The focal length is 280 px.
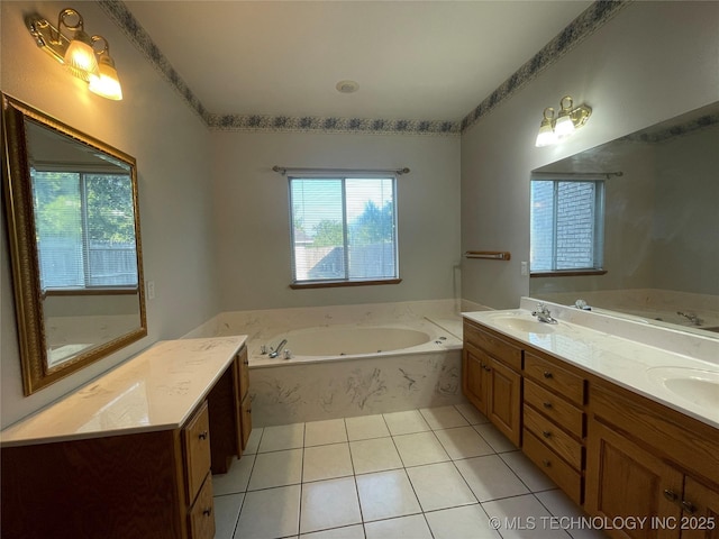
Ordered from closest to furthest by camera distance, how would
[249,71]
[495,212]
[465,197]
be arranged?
[249,71]
[495,212]
[465,197]

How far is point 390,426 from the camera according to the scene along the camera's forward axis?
2023 millimetres

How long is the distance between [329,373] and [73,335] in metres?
1.44

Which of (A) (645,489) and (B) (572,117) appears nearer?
(A) (645,489)

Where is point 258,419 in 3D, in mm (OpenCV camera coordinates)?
(-732, 1091, 2049)

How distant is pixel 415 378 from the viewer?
7.27ft

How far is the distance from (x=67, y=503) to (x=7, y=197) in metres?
0.95

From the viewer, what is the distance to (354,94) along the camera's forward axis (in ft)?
7.82

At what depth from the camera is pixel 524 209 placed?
7.20 ft

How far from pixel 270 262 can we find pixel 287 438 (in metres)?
1.63

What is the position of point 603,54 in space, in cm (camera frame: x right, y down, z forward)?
(134, -118, 155)

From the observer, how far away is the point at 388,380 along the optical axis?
2.18 m

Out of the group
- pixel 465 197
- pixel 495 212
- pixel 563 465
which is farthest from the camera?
pixel 465 197

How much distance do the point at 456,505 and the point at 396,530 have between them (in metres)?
0.33

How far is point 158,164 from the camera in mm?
1793

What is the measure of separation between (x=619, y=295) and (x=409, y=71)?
2024 mm

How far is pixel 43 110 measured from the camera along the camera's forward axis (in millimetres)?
1013

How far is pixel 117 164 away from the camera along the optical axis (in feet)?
4.55

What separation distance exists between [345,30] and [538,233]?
188 centimetres

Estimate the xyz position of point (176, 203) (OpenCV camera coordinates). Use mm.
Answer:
(-1298, -467, 2002)

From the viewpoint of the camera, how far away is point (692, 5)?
117 cm

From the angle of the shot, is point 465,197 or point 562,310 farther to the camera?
point 465,197

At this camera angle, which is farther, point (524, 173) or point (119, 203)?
point (524, 173)
